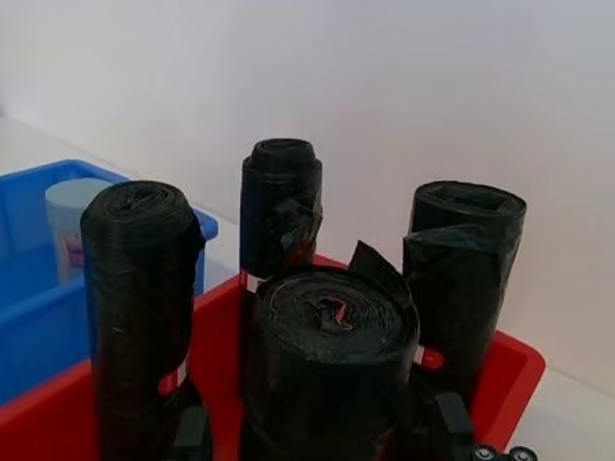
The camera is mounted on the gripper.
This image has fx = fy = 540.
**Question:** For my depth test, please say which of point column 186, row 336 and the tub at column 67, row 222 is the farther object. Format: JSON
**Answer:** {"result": "tub at column 67, row 222"}

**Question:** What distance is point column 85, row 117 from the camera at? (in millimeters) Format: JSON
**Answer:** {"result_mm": 643}

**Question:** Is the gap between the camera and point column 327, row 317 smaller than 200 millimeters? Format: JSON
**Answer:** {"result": true}

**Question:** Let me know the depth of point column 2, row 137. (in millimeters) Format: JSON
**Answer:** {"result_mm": 681}

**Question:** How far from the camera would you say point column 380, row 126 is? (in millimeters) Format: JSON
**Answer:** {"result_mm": 409}

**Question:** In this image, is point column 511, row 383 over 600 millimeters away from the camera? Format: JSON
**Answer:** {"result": false}

